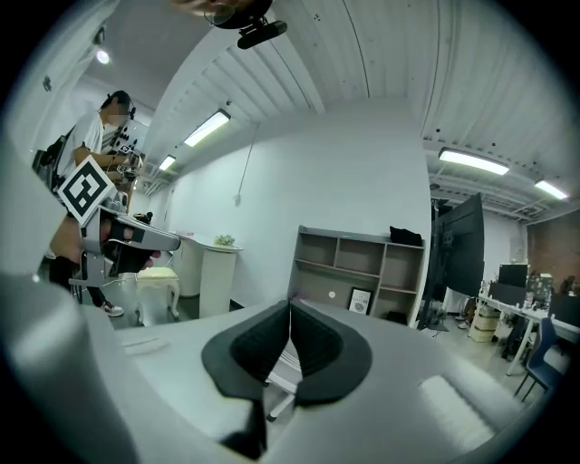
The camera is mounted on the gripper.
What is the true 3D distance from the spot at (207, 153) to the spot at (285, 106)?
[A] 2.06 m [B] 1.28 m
A
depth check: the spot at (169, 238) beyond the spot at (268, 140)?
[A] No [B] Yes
A
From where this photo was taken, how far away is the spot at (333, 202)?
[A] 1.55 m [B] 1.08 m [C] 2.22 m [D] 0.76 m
B
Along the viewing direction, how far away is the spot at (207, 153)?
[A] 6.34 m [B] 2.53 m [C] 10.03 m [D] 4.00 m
B
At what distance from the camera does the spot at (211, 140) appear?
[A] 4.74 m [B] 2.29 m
B
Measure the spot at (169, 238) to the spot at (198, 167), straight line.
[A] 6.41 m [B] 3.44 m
B
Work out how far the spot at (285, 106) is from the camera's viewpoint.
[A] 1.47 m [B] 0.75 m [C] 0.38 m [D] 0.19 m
A
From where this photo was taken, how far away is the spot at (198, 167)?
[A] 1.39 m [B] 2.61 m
B
